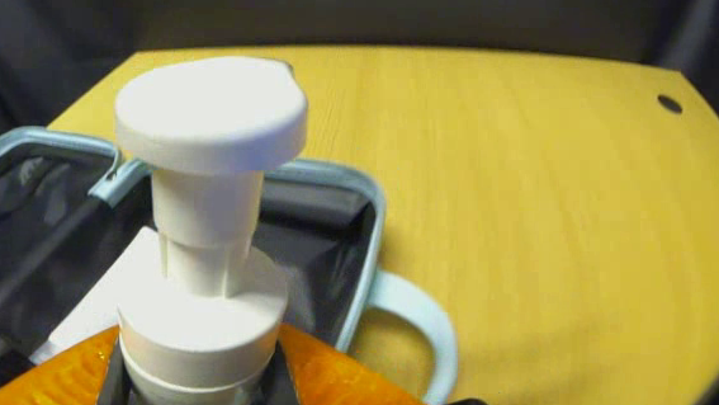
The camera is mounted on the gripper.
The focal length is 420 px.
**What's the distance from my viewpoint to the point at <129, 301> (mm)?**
About 86 mm

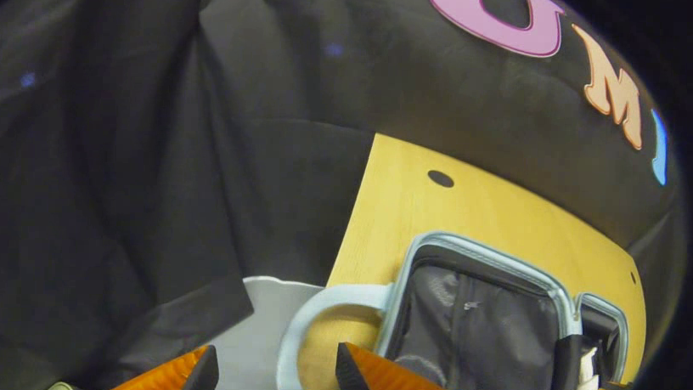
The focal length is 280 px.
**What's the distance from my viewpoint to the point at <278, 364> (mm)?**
About 133 mm

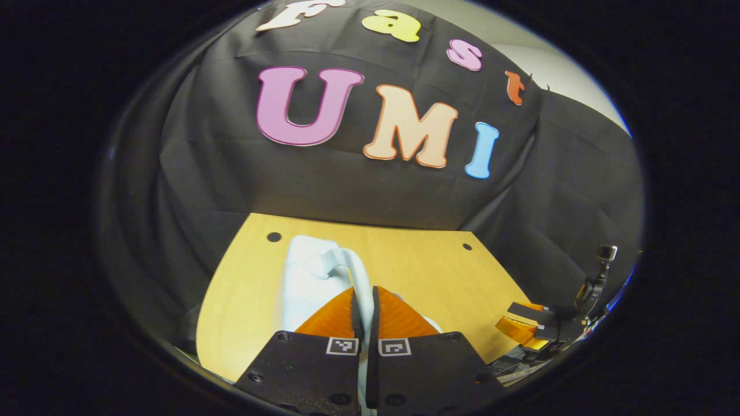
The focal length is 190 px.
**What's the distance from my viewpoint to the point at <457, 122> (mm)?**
About 568 mm

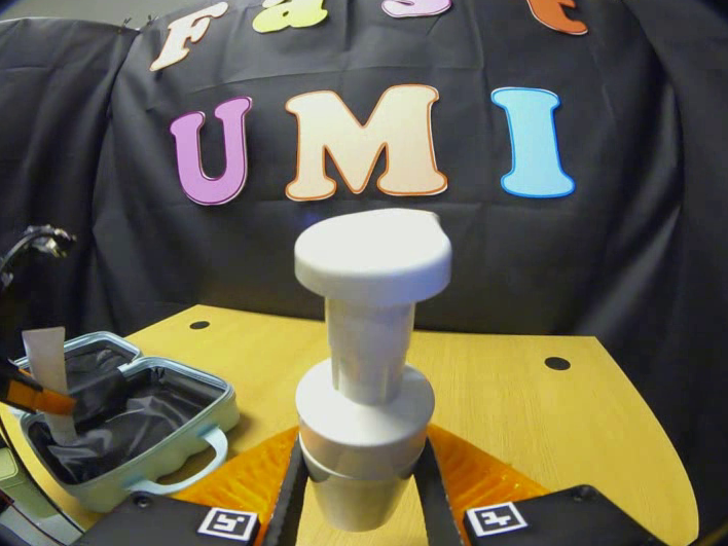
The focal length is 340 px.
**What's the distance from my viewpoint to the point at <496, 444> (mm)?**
About 372 mm

